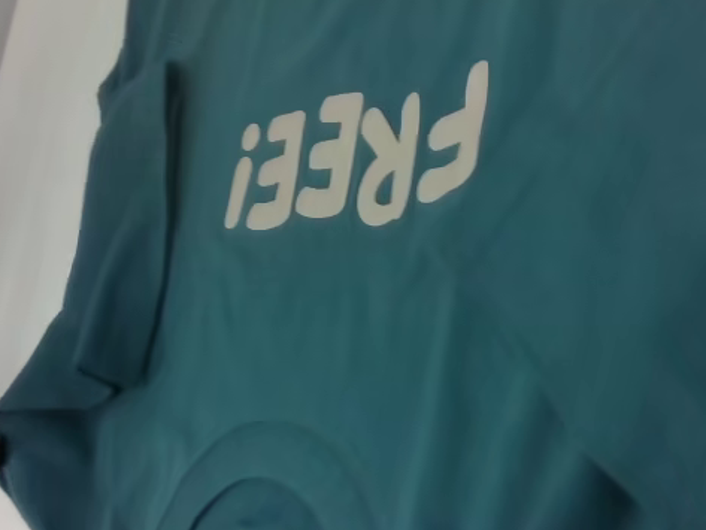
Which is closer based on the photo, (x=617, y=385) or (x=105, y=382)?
(x=617, y=385)

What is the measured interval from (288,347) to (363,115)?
10.4 cm

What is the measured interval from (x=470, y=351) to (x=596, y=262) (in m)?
0.055

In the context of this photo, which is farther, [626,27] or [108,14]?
[108,14]

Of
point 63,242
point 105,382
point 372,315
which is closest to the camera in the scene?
point 372,315

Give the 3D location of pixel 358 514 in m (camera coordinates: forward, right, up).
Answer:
(0.325, 0.002, -0.091)

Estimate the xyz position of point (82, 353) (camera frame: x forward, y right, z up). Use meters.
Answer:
(0.517, -0.153, -0.050)

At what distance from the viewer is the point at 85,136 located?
0.674m

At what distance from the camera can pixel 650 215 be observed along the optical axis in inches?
10.07

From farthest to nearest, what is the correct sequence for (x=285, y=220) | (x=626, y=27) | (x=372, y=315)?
1. (x=285, y=220)
2. (x=372, y=315)
3. (x=626, y=27)

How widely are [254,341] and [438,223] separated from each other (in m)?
0.124

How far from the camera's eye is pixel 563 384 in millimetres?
262

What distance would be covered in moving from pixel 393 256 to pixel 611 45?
0.110m

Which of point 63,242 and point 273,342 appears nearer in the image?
point 273,342

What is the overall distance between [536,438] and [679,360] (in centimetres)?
5.2

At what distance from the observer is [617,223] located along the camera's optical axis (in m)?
0.264

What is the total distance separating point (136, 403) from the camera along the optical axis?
1.629ft

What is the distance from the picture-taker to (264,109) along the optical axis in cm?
45.1

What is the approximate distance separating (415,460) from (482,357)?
4.5 cm

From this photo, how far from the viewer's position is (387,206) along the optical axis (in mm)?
357

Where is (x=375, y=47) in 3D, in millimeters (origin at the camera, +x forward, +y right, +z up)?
(387, 10, 92)

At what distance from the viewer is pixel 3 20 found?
3.193 feet

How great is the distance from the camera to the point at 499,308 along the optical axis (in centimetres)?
29.2
